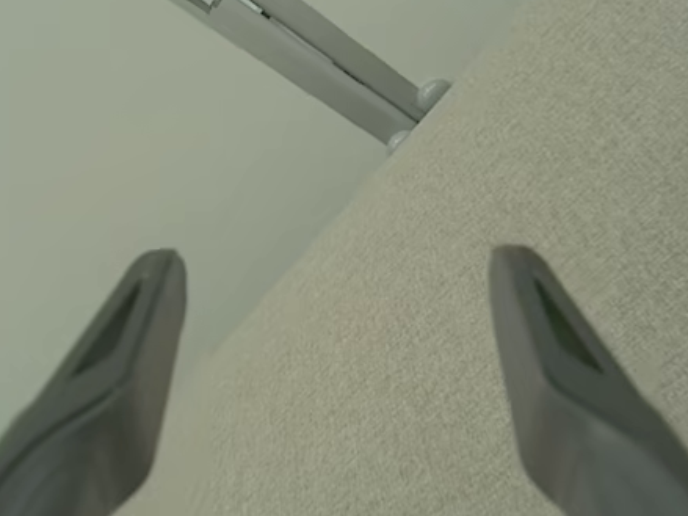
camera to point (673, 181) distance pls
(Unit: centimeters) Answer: 25.1 centimeters
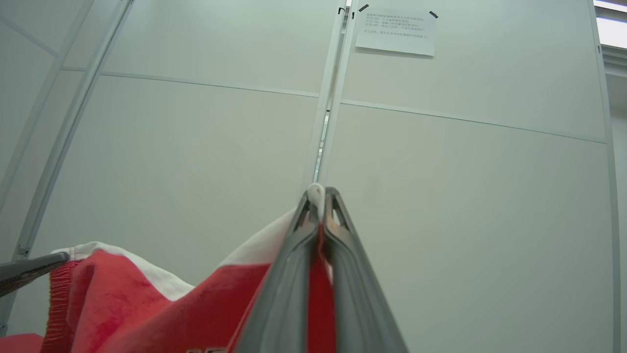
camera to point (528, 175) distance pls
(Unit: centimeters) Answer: 57.9 centimeters
